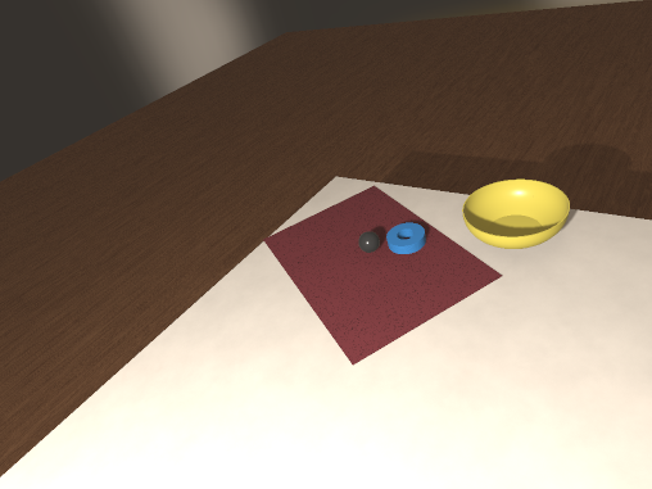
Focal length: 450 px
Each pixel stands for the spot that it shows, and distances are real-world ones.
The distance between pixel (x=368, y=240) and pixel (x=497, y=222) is 23.7 centimetres.
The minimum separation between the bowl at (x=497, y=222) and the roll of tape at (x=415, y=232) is 7.6 centimetres.
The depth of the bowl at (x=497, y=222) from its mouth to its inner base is 5.2 centimetres.
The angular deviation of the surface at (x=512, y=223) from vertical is 90 deg.
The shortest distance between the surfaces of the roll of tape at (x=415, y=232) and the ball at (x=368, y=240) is 1.4 centimetres.
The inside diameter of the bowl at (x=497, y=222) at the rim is 16.8 centimetres.
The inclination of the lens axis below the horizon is 35 deg.
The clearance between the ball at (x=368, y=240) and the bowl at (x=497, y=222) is 15.7 centimetres.
